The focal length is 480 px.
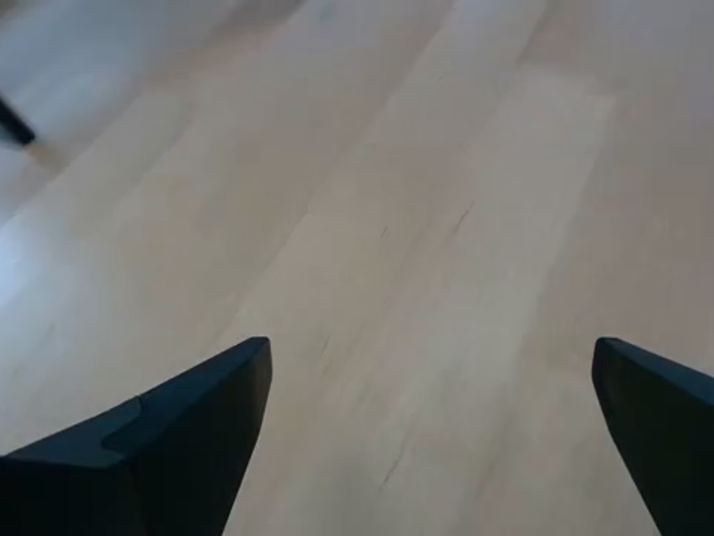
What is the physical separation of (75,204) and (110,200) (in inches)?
0.74

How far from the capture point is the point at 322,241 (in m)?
0.180

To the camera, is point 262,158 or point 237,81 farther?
point 237,81

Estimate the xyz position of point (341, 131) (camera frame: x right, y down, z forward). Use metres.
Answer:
(-0.007, -0.060, 0.213)

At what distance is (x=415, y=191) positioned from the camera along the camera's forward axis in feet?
0.604

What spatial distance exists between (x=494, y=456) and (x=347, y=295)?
69 millimetres

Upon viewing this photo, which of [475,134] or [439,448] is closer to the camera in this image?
[439,448]

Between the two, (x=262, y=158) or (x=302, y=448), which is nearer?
(x=302, y=448)

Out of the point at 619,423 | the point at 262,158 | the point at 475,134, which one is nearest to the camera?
the point at 619,423

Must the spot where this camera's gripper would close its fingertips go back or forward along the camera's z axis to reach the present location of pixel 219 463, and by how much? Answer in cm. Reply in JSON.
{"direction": "back", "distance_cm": 2.6}

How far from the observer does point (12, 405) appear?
172 mm

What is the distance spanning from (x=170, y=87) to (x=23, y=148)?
84mm

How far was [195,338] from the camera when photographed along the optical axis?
0.556 feet

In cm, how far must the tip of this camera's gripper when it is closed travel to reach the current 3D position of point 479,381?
3.7

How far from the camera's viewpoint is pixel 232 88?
25.3cm

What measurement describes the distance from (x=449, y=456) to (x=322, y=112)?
0.161m

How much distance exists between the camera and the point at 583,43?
0.210 meters

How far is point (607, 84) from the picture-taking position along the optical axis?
0.192 meters

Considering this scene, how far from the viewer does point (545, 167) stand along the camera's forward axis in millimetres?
176

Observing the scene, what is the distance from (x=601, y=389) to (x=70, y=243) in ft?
0.697

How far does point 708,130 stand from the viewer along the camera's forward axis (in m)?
0.168

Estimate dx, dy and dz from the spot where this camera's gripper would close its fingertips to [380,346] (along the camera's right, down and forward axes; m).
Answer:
(-0.009, 0.004, 0.043)

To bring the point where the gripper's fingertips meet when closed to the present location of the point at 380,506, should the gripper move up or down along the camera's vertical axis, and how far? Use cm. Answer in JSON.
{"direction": "down", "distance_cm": 4.3}

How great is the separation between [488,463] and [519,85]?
0.513ft

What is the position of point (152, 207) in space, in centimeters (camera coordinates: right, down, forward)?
(-8.8, -2.6, 21.4)

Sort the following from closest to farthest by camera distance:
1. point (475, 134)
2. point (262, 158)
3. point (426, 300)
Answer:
point (426, 300) < point (475, 134) < point (262, 158)

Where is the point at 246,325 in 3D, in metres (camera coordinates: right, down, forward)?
(-0.038, 0.020, 0.168)
